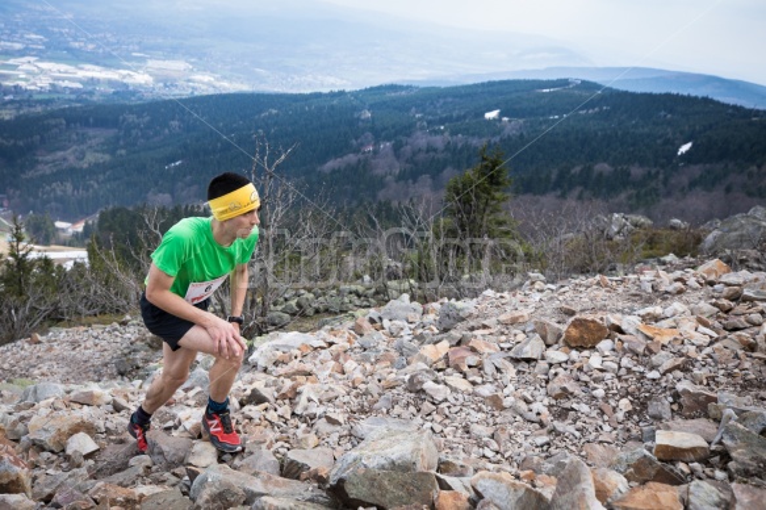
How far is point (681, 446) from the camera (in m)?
3.162
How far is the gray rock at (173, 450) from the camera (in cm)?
370.5
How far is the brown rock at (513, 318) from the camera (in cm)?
584.2
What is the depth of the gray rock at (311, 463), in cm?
345.3
